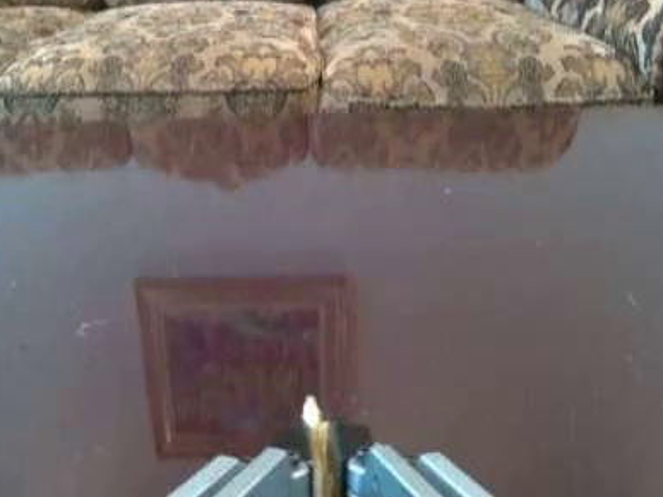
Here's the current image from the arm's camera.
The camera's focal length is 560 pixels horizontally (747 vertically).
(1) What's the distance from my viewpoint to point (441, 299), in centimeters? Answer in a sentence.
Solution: Seen from the camera, point (441, 299) lies at a depth of 33.6 centimeters.
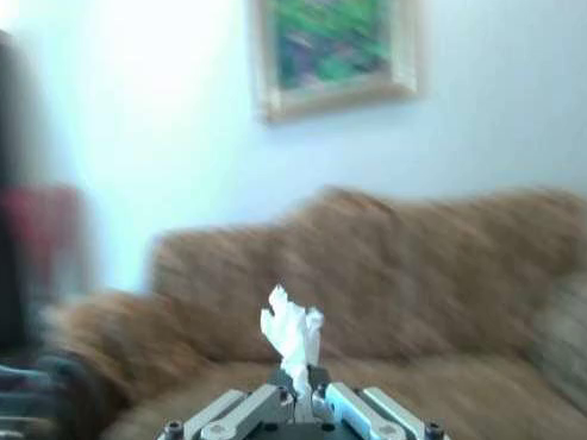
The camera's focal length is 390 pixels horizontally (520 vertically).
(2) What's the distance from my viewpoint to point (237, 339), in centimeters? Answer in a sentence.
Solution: Seen from the camera, point (237, 339) lies at a depth of 188.2 centimeters.
